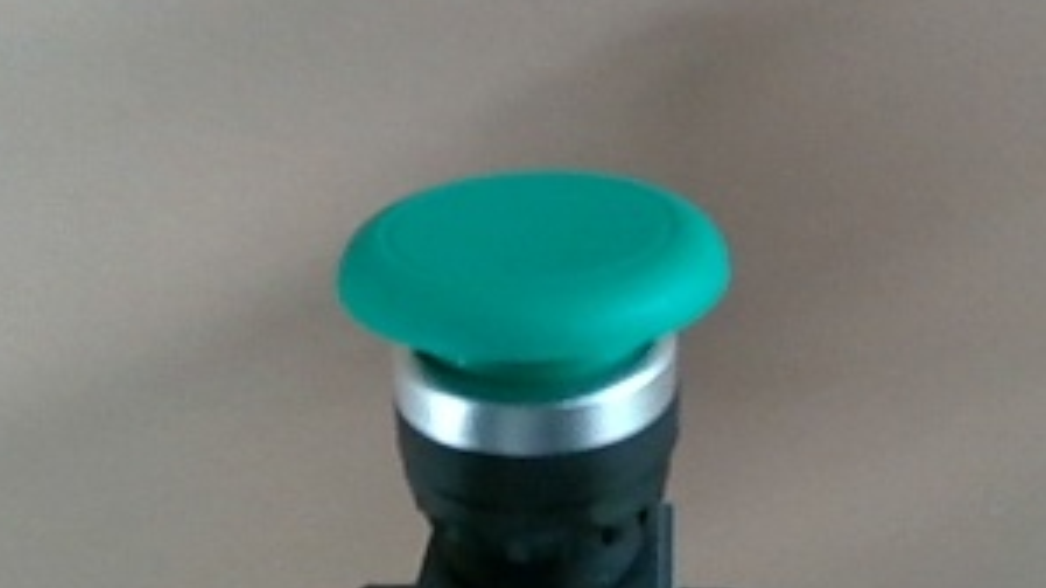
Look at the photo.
The breadth of the small green-capped push-button is about 3.8 centimetres.
